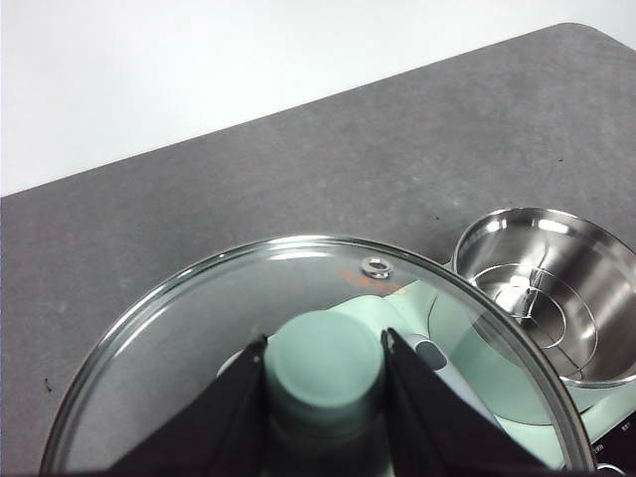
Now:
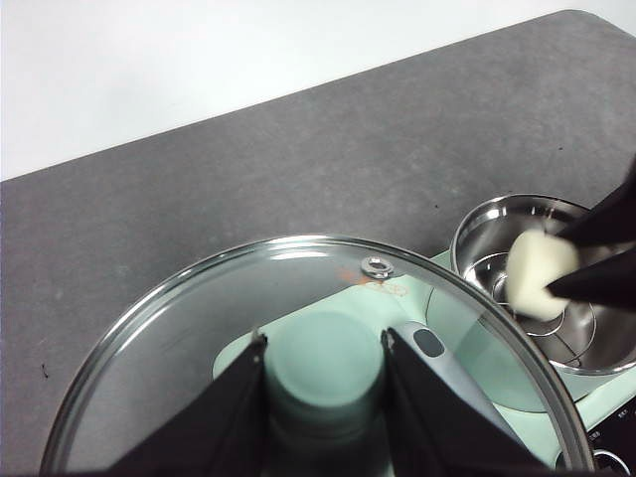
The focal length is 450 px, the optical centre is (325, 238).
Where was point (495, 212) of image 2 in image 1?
[495, 224]
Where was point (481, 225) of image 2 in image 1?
[482, 237]
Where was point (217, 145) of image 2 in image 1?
[219, 159]
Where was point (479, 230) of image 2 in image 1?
[480, 242]
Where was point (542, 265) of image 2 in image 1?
moved
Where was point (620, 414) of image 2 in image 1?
[623, 427]
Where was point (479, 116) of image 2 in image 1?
[479, 129]
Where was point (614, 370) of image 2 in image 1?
[616, 382]
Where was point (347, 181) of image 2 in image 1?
[348, 193]
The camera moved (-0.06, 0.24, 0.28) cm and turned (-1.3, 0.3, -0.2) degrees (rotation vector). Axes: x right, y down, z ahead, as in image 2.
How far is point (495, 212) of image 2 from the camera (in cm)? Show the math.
In image 1: (495, 224)
Lens distortion: small
Without the rotation = (495, 224) rotated by (1.3, -0.3, 0.2) degrees = (493, 214)
Shift in x = 493 - 495 = -2 px, too small to triangulate
Depth: about 37.9 cm
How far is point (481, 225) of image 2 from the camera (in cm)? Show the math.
In image 1: (482, 237)
Lens distortion: small
Without the rotation = (482, 237) rotated by (1.3, -0.3, 0.2) degrees = (479, 227)
Shift in x = 479 - 481 = -2 px, too small to triangulate
Depth: about 37.8 cm
